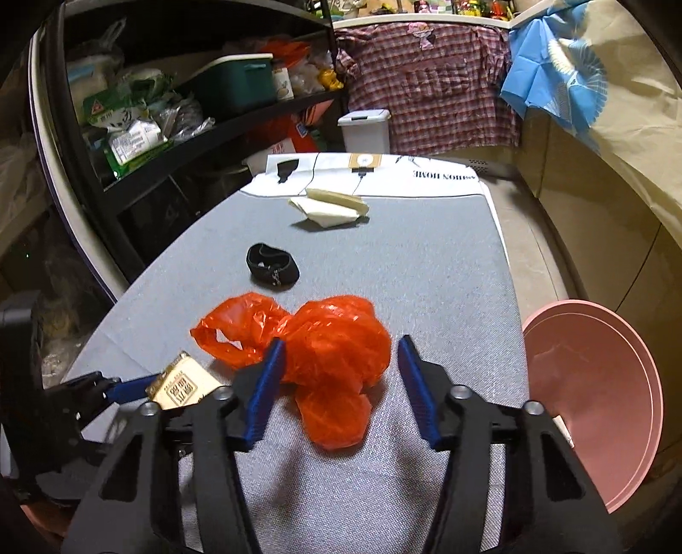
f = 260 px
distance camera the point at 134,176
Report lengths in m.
about 0.285 m
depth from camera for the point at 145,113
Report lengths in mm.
about 319 mm
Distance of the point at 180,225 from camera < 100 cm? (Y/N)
Y
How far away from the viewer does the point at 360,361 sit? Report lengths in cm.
about 13.3 cm
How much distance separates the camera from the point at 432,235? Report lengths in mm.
about 280 mm
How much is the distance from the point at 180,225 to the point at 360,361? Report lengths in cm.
about 59.5 cm
